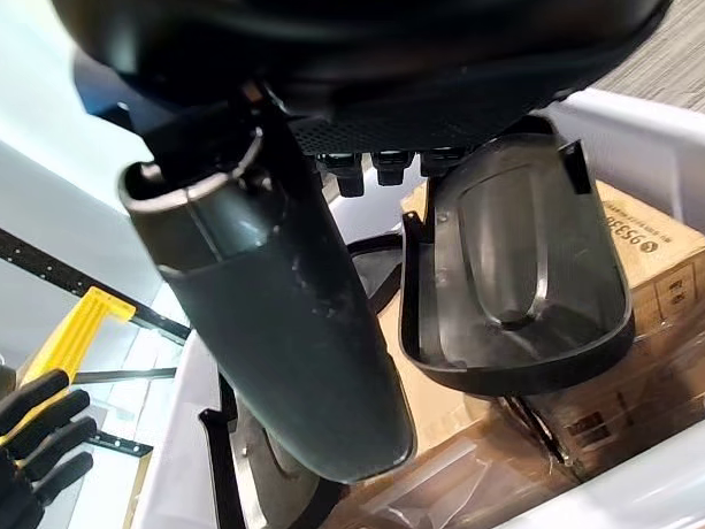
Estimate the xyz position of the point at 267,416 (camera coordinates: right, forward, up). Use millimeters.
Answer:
(-18, 72, -32)

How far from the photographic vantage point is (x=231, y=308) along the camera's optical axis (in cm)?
6.3

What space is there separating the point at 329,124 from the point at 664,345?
9.15 inches

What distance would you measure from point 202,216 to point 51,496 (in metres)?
0.274

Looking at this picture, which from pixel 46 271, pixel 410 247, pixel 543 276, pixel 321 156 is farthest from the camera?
pixel 46 271

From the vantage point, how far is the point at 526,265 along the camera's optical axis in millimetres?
190

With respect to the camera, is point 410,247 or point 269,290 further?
point 410,247

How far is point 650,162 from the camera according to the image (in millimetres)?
226

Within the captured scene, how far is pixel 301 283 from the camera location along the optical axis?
62 millimetres

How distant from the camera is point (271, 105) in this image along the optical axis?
0.059 metres

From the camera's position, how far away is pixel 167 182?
0.057 metres

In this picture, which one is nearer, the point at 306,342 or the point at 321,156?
the point at 306,342

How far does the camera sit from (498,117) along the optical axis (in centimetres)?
7.1

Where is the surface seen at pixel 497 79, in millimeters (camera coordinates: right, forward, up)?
(25, 61, 32)

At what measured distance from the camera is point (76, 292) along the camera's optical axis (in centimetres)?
74.8

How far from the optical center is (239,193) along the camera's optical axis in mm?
53

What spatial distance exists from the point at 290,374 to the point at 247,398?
1.2 cm

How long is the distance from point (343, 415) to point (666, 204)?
0.266 m

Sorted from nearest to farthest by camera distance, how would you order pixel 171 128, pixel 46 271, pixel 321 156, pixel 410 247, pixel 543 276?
1. pixel 171 128
2. pixel 321 156
3. pixel 543 276
4. pixel 410 247
5. pixel 46 271

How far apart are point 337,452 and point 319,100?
0.231 ft

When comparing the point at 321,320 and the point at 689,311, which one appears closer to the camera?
the point at 321,320

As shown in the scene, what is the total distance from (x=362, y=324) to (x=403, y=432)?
29 mm

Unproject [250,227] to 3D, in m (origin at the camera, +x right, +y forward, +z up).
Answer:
(-0.016, 0.055, 0.006)
